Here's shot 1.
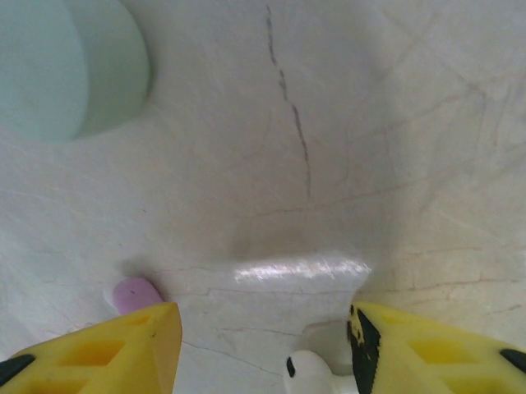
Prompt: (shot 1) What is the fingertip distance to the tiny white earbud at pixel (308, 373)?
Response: ~2.2 cm

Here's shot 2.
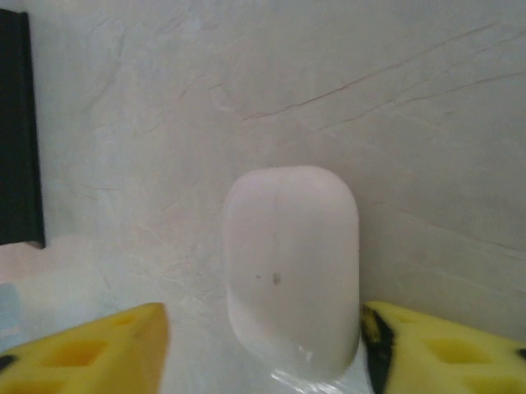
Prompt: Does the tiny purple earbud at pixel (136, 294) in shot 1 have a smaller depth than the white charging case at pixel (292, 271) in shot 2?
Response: No

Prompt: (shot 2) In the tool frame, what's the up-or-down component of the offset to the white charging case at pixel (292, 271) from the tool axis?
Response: Up: 1.5 cm

